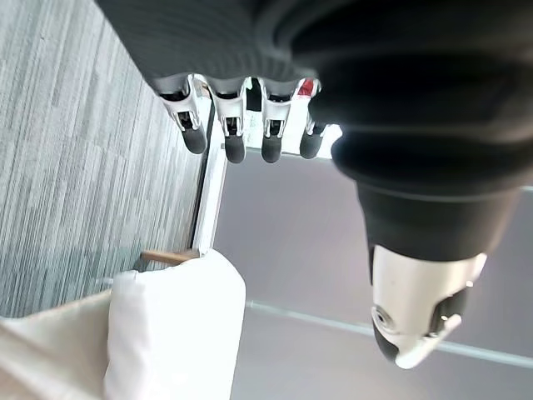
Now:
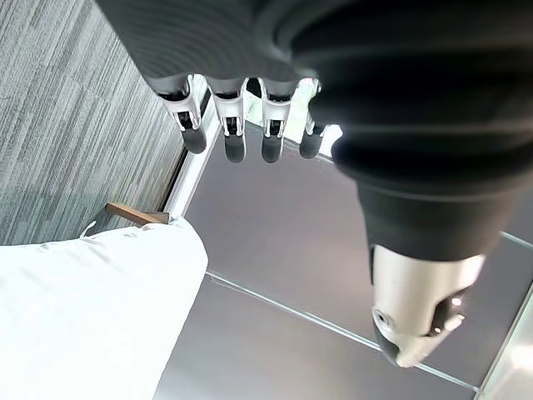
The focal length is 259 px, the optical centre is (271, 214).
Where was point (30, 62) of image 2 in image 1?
[57, 136]
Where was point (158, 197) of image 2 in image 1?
[185, 236]
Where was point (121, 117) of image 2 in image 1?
[139, 169]
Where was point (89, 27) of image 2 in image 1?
[99, 96]
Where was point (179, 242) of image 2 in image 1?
[215, 270]
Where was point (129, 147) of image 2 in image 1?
[151, 195]
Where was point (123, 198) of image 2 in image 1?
[154, 244]
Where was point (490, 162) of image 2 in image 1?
on the gripper
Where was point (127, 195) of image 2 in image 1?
[157, 240]
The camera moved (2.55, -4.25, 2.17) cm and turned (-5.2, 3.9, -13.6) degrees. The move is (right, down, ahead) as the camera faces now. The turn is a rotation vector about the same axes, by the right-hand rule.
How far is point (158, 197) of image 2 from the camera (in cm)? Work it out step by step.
Same point in image 1: (185, 236)
Lens distortion: small
Corrected for the turn = (185, 236) rotated by (5.2, -3.9, 13.6) degrees = (165, 189)
Shift in y = 189 - 197 = -8 px, too small to triangulate
Depth ≈ 157.3 cm
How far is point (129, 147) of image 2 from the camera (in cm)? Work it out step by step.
Same point in image 1: (151, 195)
Lens distortion: small
Corrected for the turn = (151, 195) rotated by (5.2, -3.9, 13.6) degrees = (138, 139)
Shift in x = 138 - 129 = 9 px, too small to triangulate
Depth ≈ 112.1 cm
